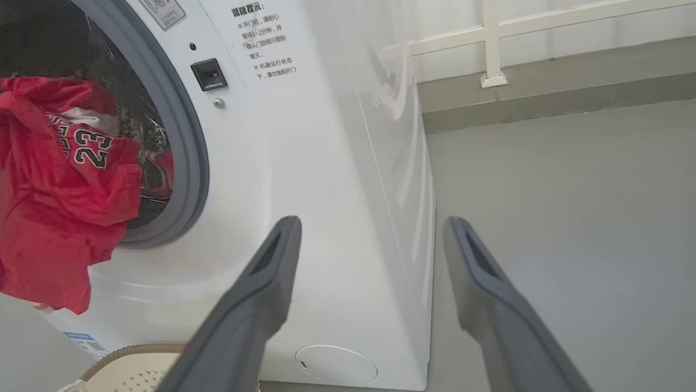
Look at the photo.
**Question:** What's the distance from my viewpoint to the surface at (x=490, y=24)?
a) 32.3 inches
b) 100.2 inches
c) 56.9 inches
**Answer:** a)

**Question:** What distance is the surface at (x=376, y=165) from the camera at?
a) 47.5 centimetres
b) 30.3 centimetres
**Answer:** b)

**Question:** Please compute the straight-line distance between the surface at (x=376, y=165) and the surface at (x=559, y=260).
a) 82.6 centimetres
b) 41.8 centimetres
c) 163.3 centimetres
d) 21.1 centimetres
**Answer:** b)

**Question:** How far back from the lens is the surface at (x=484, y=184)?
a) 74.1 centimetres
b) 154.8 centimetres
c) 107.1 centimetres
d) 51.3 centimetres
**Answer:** a)

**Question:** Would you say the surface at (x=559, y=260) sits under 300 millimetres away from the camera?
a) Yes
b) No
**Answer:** b)

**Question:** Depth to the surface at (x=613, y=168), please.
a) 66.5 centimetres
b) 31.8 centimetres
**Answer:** a)

